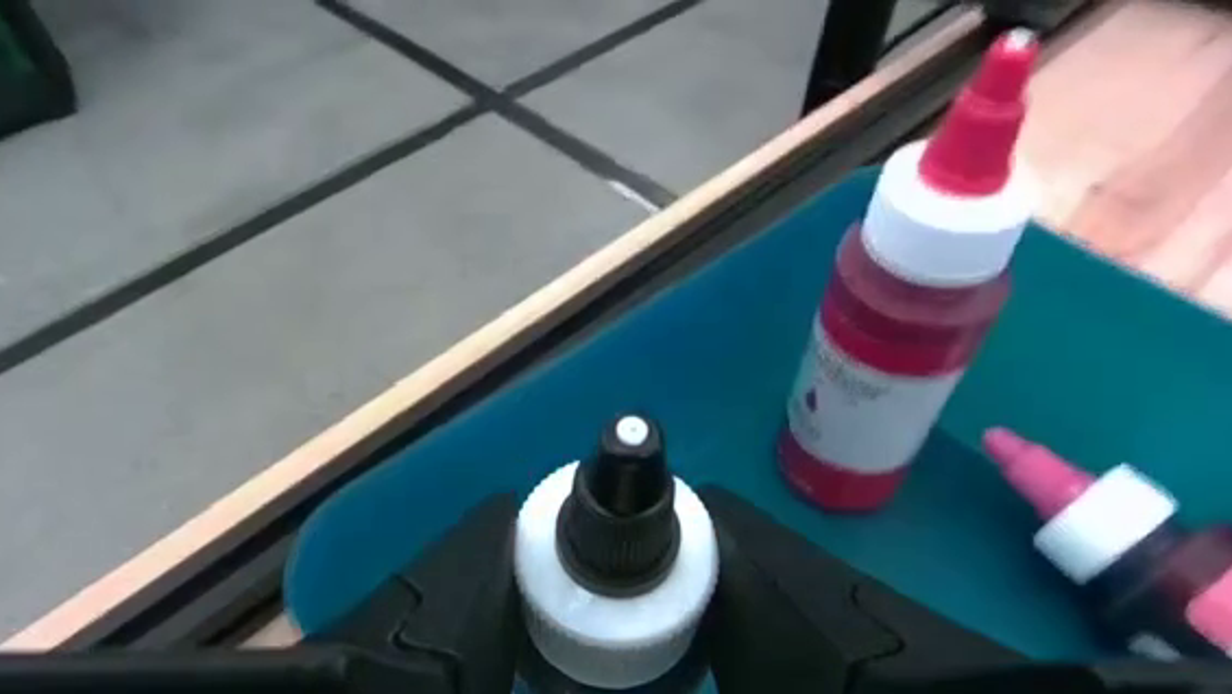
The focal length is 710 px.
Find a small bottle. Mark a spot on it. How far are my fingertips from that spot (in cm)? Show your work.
Where the fingertips would meet: at (615, 525), depth ≈ 11.0 cm
Small bottle: at (618, 570), depth ≈ 8.3 cm
Ahead = object depth − fingertip depth = 8.3 − 11.0 = -2.7 cm
Right of the fingertips ≈ -0.2 cm
Down from the fingertips ≈ 0.1 cm
Straight-line distance = √(ahead² + right² + down²) = √((-2.7)² + (-0.2)² + 0.1²) = 2.7 cm
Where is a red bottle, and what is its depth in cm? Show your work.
Location: (908, 304)
Edge pixels: (847, 229), (998, 316)
Span in pixels = √((998 − 847)² + (316 − 229)²) = 174 px
Physical span ≈ 3.4 cm
Distance = focal length × physical span / span in pixels = 710 × 3.4 / 174 = 13.9 cm
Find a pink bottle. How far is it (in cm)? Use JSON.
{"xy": [1132, 533], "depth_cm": 15.8}
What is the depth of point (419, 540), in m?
0.147
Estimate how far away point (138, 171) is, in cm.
186.2
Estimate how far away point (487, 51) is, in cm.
210.1
